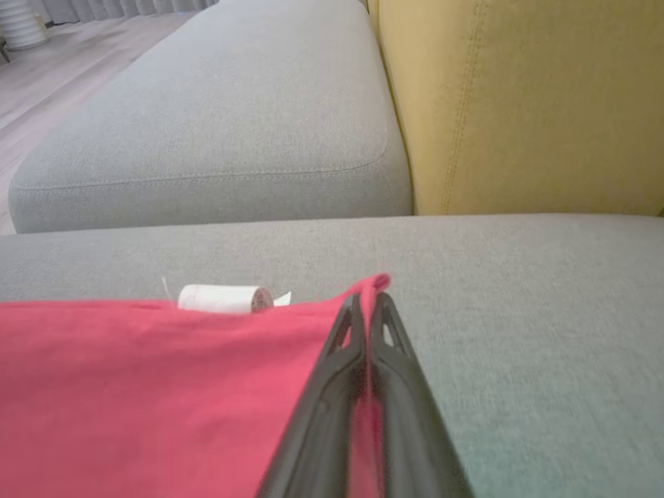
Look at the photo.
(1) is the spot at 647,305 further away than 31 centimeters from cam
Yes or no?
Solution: no
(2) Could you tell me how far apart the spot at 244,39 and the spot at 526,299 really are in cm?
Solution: around 79.6 centimeters
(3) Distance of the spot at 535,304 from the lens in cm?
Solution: around 21.0 centimeters
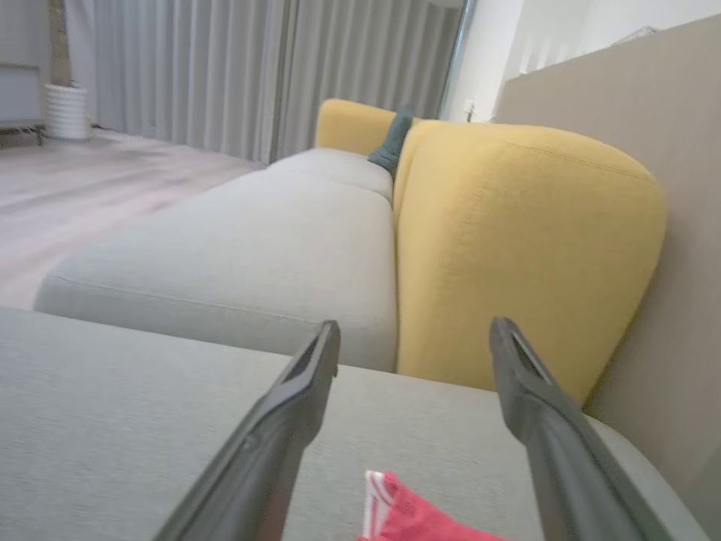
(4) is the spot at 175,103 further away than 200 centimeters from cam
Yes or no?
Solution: yes
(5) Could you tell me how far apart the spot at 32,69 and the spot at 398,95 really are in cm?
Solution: around 255.4 centimeters
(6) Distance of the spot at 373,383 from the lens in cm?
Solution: around 41.7 centimeters
